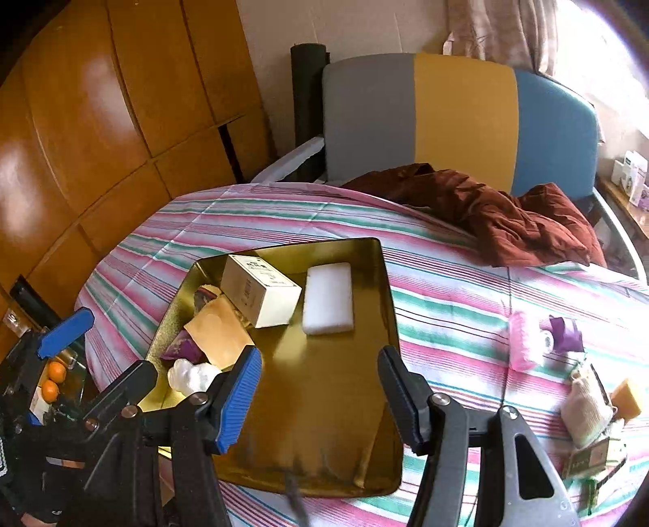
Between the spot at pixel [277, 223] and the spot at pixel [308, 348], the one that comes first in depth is the spot at pixel [308, 348].
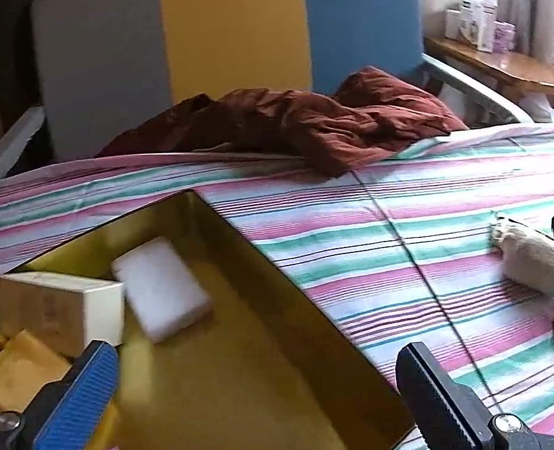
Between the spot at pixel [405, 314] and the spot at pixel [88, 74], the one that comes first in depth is the spot at pixel [405, 314].
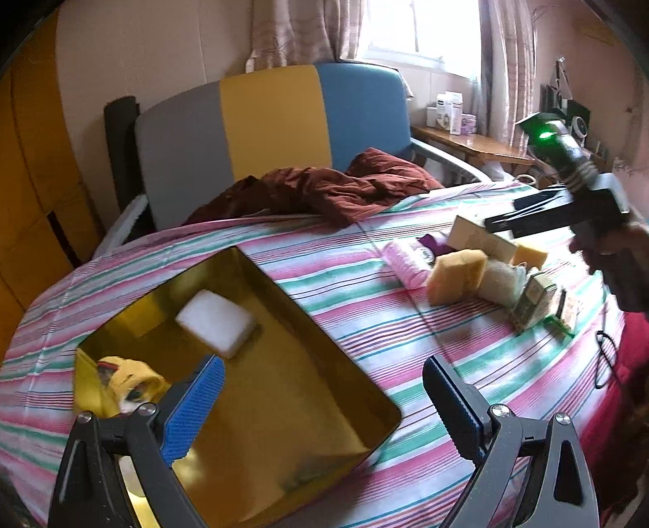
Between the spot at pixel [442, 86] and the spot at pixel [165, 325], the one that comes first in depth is the spot at pixel [165, 325].
